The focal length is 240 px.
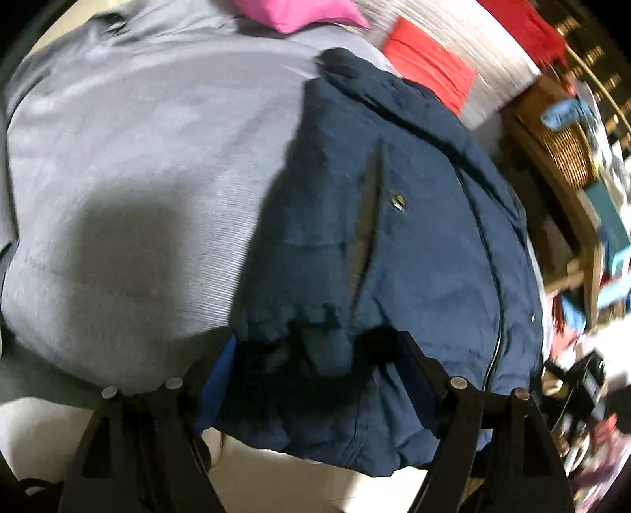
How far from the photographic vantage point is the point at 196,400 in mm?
63

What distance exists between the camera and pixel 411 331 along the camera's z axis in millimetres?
130

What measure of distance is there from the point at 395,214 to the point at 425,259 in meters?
0.04

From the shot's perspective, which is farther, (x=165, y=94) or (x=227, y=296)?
(x=165, y=94)

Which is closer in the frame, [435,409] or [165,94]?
[435,409]

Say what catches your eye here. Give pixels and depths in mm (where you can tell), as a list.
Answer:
- grey blanket [137, 178]: 105 mm
- wicker basket [564, 150]
- navy jacket [393, 236]: 143 mm
- metal snap [397, 203]: 156 mm

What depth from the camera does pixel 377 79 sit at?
0.25 metres

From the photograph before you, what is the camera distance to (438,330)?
0.464 ft

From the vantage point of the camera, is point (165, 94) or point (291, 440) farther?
point (165, 94)

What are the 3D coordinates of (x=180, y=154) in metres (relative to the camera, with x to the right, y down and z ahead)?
(-0.086, -0.074, 0.124)

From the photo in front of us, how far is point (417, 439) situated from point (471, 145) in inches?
15.49

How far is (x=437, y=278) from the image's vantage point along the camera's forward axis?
0.500 ft

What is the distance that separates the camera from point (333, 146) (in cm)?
15.6

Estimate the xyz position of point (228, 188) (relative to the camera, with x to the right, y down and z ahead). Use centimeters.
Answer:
(-5.1, -4.8, 13.0)

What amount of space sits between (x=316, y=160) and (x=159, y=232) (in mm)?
104

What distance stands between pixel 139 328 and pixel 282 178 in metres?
0.12

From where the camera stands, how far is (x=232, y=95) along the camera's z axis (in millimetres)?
166

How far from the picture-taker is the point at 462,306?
0.16m
